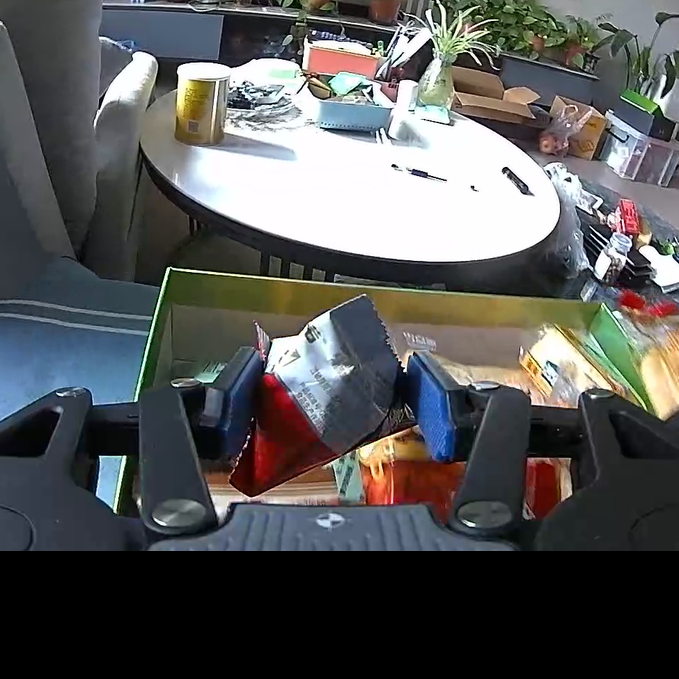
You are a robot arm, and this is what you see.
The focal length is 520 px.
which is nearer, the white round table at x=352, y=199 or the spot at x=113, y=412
spot at x=113, y=412
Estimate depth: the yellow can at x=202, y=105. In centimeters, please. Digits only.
73.9
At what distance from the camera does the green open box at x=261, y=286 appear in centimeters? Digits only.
26.9
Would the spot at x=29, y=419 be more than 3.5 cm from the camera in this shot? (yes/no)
Yes
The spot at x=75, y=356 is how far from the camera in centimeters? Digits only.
27.9
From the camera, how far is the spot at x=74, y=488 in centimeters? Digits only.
6.3
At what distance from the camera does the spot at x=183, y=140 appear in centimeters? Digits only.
77.2
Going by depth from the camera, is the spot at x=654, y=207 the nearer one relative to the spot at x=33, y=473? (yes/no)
No
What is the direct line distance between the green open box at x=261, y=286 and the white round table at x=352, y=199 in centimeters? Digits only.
46.0
